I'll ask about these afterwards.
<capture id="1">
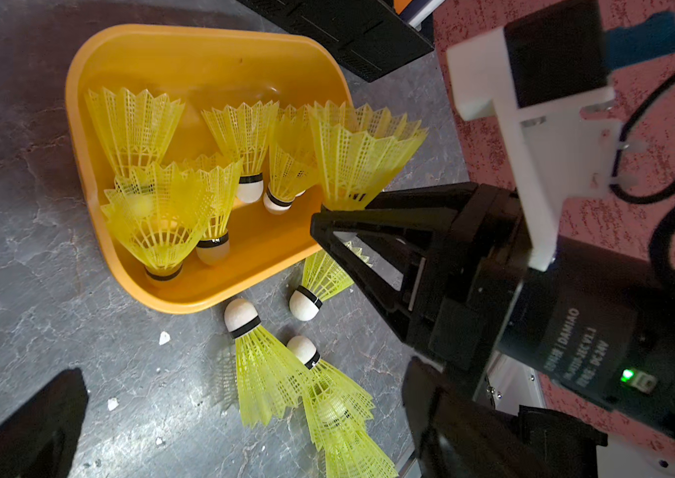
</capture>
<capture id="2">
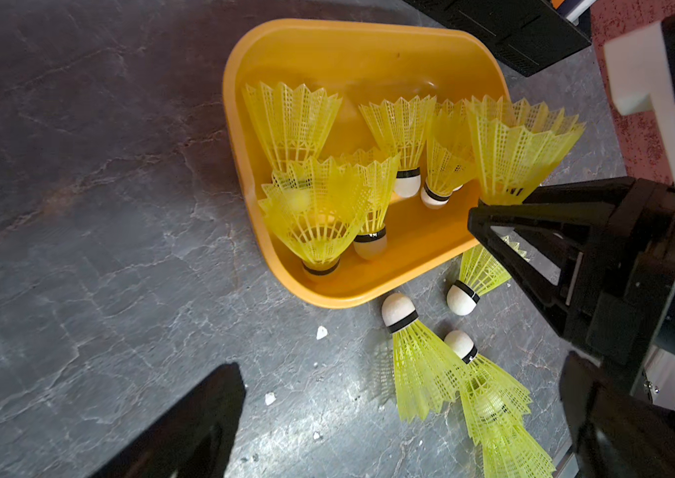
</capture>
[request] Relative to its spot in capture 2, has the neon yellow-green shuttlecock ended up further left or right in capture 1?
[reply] left
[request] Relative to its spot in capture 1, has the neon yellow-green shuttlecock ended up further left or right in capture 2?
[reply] right
